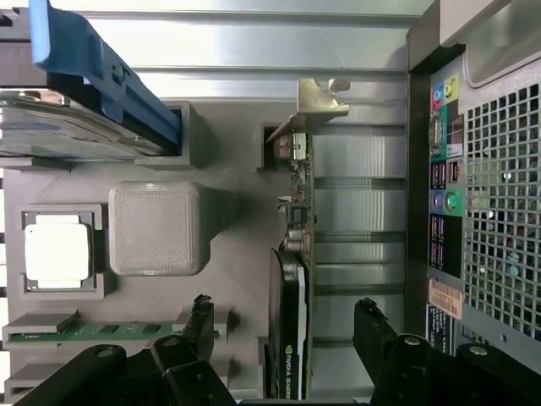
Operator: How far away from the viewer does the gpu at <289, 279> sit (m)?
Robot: ~0.166 meters
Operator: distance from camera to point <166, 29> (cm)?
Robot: ~24.0 centimeters
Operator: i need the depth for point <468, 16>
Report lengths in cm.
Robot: ~16.4 centimeters
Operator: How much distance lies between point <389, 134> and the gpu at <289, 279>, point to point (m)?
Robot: ~0.143 meters
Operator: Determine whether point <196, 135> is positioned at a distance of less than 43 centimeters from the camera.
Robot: yes
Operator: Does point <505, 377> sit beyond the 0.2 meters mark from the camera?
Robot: no
